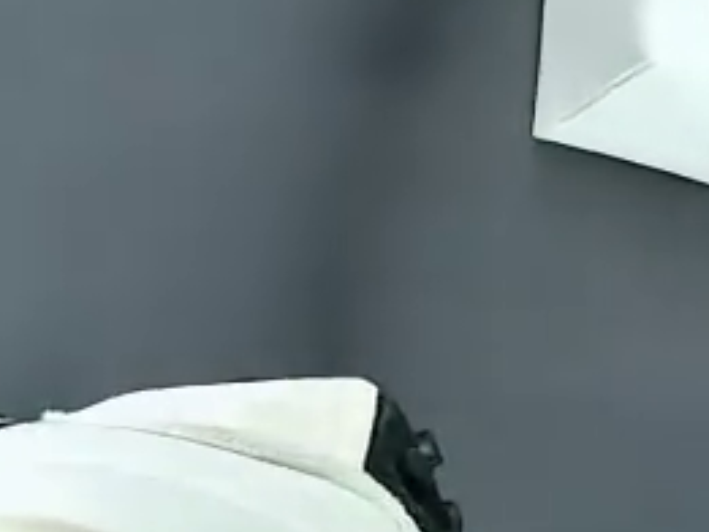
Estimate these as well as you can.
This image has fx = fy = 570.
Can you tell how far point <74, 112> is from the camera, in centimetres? Point <74, 112> sits about 32 centimetres away.
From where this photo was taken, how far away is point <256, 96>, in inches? 13 inches.
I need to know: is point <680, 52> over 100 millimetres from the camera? Yep.
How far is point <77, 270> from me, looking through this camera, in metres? It's roughly 0.32 metres from the lens.
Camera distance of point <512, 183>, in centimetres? Depth: 34 centimetres.
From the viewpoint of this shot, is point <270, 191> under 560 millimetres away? Yep.
